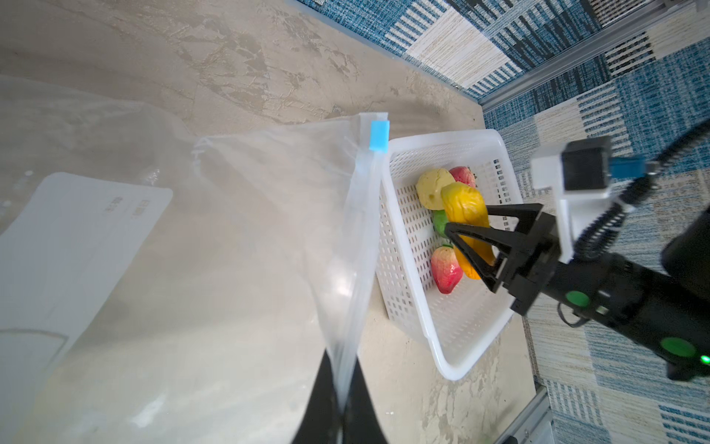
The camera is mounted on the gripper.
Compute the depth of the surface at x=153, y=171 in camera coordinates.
around 9.4in
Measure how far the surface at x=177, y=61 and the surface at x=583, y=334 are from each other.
around 35.4in
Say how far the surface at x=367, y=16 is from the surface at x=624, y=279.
around 19.5in
